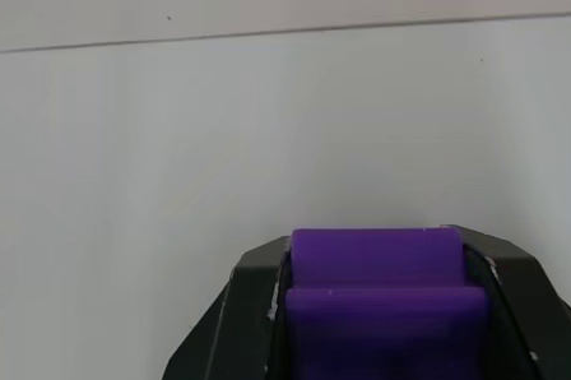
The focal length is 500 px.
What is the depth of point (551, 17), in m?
0.127
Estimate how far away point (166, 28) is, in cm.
12.9
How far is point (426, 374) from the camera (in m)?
0.070
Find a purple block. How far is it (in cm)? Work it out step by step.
Position in the image: (388, 321)
Endpoints: (291, 334), (483, 332)
Span in the image = sqrt((483 - 291)^2 + (334 - 332)^2) = 192 px
Physical span: about 2.7 cm
Distance from the camera = focal length * physical span / span in the image = 500 * 2.7 / 192 = 7.0 cm
